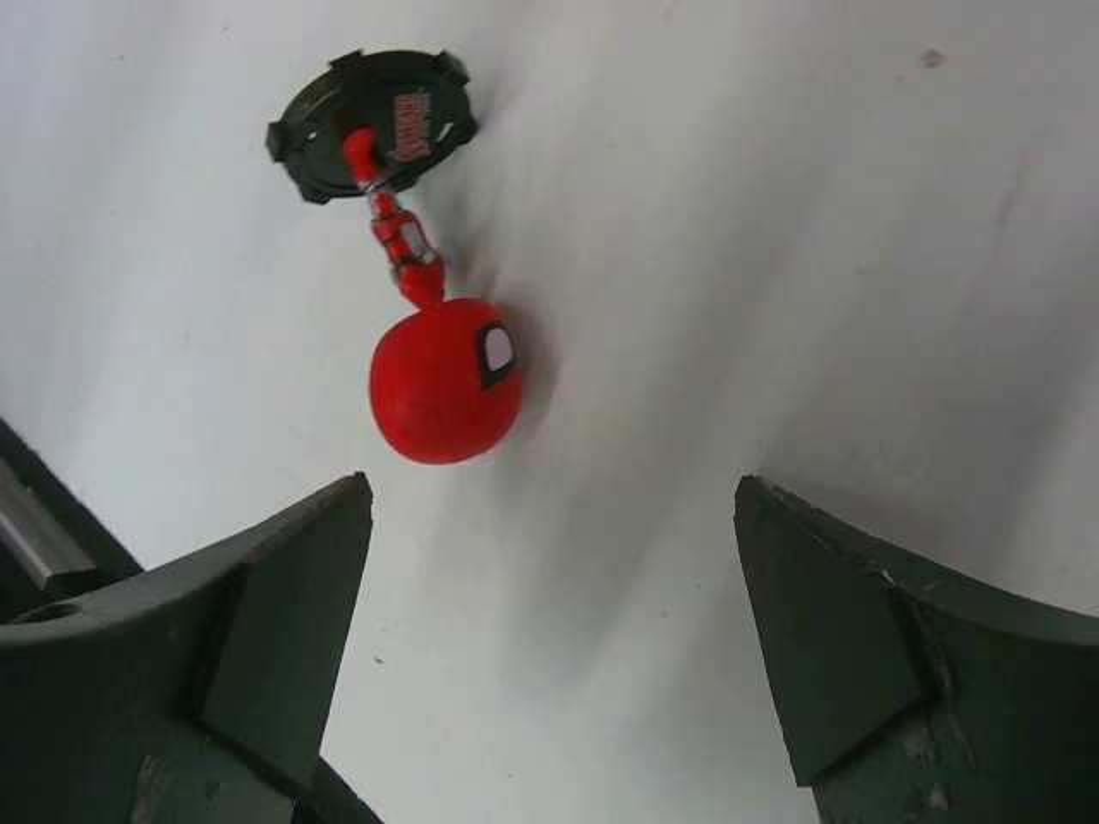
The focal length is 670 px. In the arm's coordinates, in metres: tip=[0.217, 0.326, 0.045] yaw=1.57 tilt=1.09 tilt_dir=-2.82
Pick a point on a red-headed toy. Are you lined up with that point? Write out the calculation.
Red-headed toy: at (443, 373)
Spot straight below the gripper: (611, 492)
Error right in the picture: about -0.027 m
Error up in the picture: about 0.029 m
Picture right, in the arm's axes = (cos(yaw), sin(yaw)) = (cos(1.57), sin(1.57)) = (0.001, 1.000)
Picture up, in the arm's axes = (-sin(yaw), cos(yaw)) = (-1.000, 0.001)
Move = error right * picture right + error up * picture up = -0.027 * (0.001, 1.000) + 0.029 * (-1.000, 0.001) = (-0.029, -0.027) m
Target = tip + move = (0.217, 0.326) + (-0.029, -0.027) = (0.188, 0.299) m
Length of the move = sqrt((-0.029)^2 + (-0.027)^2) = 0.040 m
Lined up (within 0.02 m)? 0.040 >= 0.02, so no
